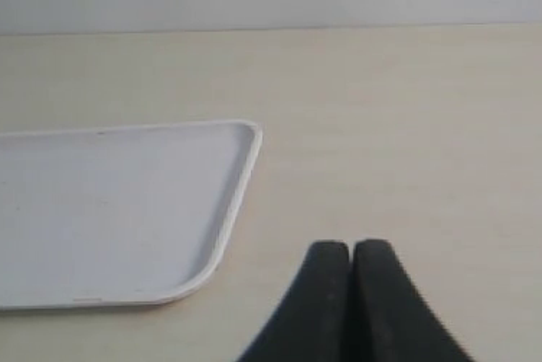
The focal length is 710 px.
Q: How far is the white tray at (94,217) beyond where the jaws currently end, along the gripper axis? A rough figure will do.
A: roughly 13 in
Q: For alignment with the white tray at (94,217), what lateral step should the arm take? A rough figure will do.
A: left 7 in
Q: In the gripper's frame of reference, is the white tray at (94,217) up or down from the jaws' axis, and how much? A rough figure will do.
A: down 7 in
